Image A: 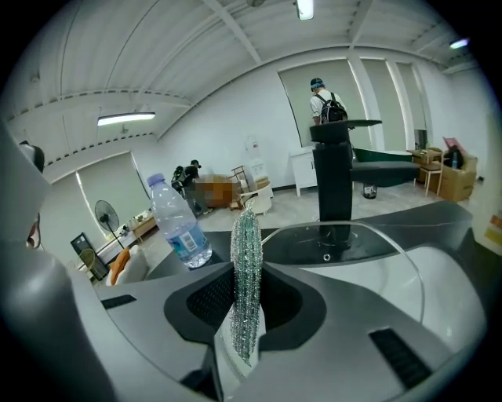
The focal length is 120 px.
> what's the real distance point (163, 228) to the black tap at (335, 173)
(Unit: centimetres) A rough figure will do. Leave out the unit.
28
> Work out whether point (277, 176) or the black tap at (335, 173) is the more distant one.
point (277, 176)
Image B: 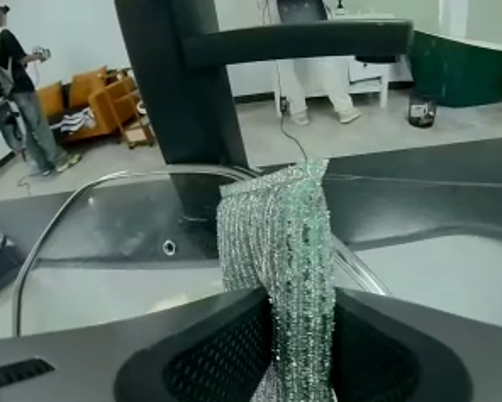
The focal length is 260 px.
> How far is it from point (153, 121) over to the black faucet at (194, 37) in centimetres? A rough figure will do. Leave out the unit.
6
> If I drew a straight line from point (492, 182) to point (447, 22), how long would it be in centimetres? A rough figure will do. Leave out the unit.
284
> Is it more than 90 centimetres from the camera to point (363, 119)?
yes
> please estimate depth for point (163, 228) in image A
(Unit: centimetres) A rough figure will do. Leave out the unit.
18
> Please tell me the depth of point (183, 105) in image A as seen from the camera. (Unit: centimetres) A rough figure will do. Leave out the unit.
206
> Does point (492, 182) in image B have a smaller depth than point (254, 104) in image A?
yes
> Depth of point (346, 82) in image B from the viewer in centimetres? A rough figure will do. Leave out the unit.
183
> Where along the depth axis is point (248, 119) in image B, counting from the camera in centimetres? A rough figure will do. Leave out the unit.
223
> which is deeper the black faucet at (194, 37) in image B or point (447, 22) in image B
point (447, 22) in image B
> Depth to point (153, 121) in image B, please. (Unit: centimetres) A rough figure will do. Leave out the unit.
15
